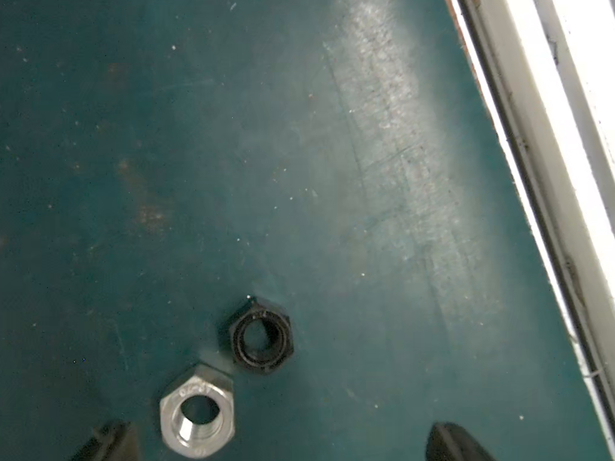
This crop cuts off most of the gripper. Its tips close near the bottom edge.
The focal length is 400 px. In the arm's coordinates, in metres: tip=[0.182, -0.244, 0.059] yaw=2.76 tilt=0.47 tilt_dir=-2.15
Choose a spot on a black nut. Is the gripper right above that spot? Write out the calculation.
Black nut: at (261, 336)
Going straight down, the gripper lands at: (271, 376)
Error right in the image ≈ -0.004 m
Error up in the image ≈ 0.012 m
Image right, in the arm's axes = (cos(yaw), sin(yaw)) = (cos(2.76), sin(2.76)) = (-0.928, 0.372)
Image up, in the arm's axes = (-sin(yaw), cos(yaw)) = (-0.372, -0.928)
Move = error right * image right + error up * image up = -0.004 * (-0.928, 0.372) + 0.012 * (-0.372, -0.928) = (-0.001, -0.013) m
New position = tip + move = (0.182, -0.244) + (-0.001, -0.013) = (0.181, -0.257) m
Length of the move = sqrt((-0.001)^2 + (-0.013)^2) = 0.013 m
Lined up (within 0.02 m)? 0.013 < 0.02, so yes
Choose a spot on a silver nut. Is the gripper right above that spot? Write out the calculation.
Silver nut: at (196, 417)
Going straight down, the gripper lands at: (271, 376)
Error right in the image ≈ -0.026 m
Error up in the image ≈ -0.015 m
Image right, in the arm's axes = (cos(yaw), sin(yaw)) = (cos(2.76), sin(2.76)) = (-0.928, 0.372)
Image up, in the arm's axes = (-sin(yaw), cos(yaw)) = (-0.372, -0.928)
Move = error right * image right + error up * image up = -0.026 * (-0.928, 0.372) + (-0.015) * (-0.372, -0.928) = (0.030, 0.004) m
New position = tip + move = (0.182, -0.244) + (0.030, 0.004) = (0.212, -0.240) m
Length of the move = sqrt(0.030^2 + 0.004^2) = 0.030 m
Lined up (within 0.02 m)? 0.030 >= 0.02, so no
